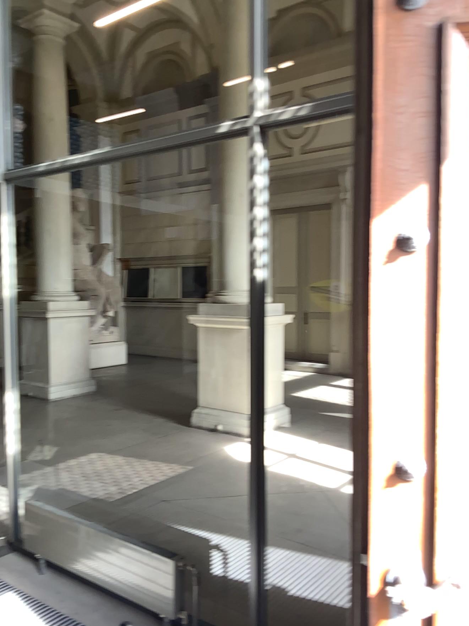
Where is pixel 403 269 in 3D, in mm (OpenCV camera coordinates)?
(381, -97, 1271)

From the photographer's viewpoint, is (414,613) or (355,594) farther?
(355,594)

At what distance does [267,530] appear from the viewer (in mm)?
3740

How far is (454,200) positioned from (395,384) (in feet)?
1.39

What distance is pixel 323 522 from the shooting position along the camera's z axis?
12.9 feet

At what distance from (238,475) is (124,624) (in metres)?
2.17

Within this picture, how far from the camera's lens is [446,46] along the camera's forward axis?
1223 mm

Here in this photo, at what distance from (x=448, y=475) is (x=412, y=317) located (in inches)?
14.4

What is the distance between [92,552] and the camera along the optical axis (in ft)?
9.37

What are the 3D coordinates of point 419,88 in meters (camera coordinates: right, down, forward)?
(0.41, -0.49, 1.24)

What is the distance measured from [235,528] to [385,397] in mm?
2826

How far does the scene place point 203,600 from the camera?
2.96m

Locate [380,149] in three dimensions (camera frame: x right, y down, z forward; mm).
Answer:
(326, -365, 1269)

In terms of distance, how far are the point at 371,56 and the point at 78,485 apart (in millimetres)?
4130

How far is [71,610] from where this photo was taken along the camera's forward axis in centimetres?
283

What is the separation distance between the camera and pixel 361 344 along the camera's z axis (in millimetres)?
1317

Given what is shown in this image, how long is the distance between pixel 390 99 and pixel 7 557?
338 cm

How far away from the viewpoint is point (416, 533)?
1.29m

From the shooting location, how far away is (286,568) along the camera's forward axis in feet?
10.6
